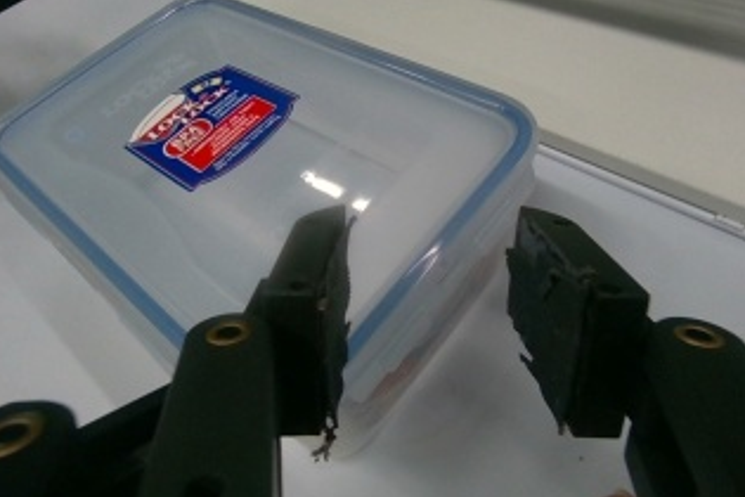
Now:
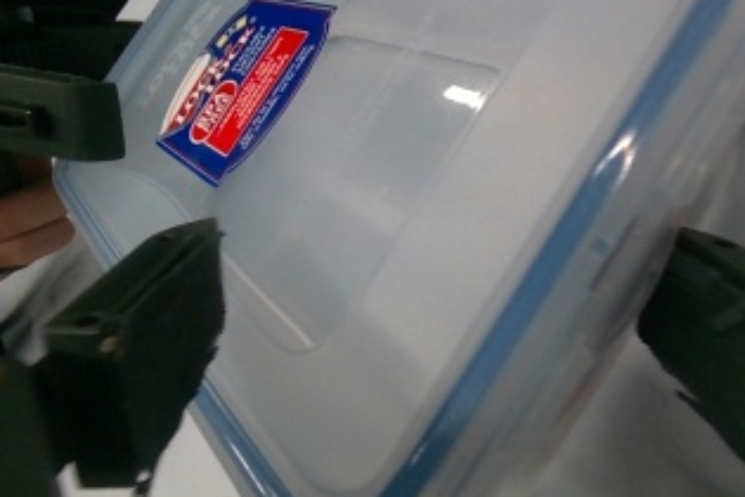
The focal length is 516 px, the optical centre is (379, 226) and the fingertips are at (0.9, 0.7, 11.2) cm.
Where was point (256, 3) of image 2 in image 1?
[230, 71]
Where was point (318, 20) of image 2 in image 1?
[284, 100]
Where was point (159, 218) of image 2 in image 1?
[126, 205]
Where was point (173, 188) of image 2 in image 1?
[143, 185]
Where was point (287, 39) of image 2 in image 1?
[258, 105]
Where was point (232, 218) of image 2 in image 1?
[205, 217]
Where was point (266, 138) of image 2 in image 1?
[237, 167]
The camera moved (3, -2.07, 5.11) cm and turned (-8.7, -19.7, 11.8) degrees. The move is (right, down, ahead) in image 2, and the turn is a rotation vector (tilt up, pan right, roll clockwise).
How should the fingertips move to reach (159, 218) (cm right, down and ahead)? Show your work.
Same point in image 1: (126, 205)
Lens distortion: small
Corrected for the turn = (126, 205) rotated by (8.7, 19.7, -11.8) degrees = (312, 162)
Shift in x = 312 - 159 = 153 px
Pixels from centre = 312 - 379 = -67 px
Depth = (focal length * move right - pixels from centre * move ahead) / shift = (516 * 3 - (-67) * 5.11) / 153 = (1548 - (-342.37)) / 153 = 1890.37 / 153 = 12.4 cm
Right of the camera = (x - centre x) * depth / focal length = (159 - 379) * 12.4 / 516 = -5.3 cm
Down from the camera = (y - centre y) * depth / focal length = (218 - 226) * 12.4 / 516 = -0.2 cm
From the fingertips = (right, down, depth) - fingertips = (-5.3, -0.2, 12.4) - (0.9, 0.7, 11.2) = (-6.2, -0.9, 1.2) cm
Between the fingers? no
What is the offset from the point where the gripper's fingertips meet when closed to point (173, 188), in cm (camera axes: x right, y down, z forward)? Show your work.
Same point in image 1: (143, 185)
Lens distortion: small
Corrected for the turn = (143, 185) rotated by (8.7, 19.7, -11.8) degrees = (321, 140)
Shift in x = 321 - 173 = 148 px
Pixels from centre = 321 - 379 = -58 px
Depth = (focal length * move right - pixels from centre * move ahead) / shift = (516 * 3 - (-58) * 5.11) / 148 = (1548 - (-296.38)) / 148 = 1844.38 / 148 = 12.5 cm
Right of the camera = (x - centre x) * depth / focal length = (173 - 379) * 12.5 / 516 = -5.0 cm
Down from the camera = (y - centre y) * depth / focal length = (188 - 226) * 12.5 / 516 = -0.9 cm
From the fingertips = (right, down, depth) - fingertips = (-5.0, -0.9, 12.5) - (0.9, 0.7, 11.2) = (-5.9, -1.6, 1.3) cm
Between the fingers? no
